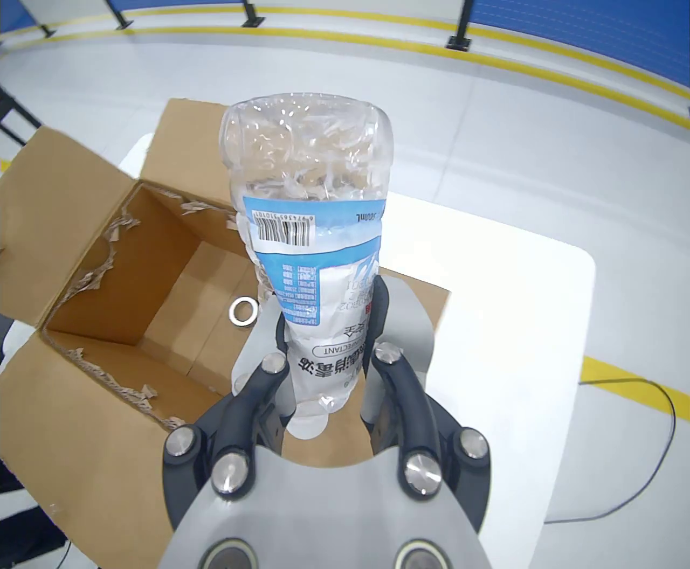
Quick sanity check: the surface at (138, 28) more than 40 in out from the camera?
yep
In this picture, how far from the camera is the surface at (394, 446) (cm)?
7.1 cm
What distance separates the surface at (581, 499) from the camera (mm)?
716 mm
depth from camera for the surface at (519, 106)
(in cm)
132.4 cm
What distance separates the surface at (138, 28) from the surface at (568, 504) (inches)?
155.3 in
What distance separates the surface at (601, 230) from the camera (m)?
1.047 m
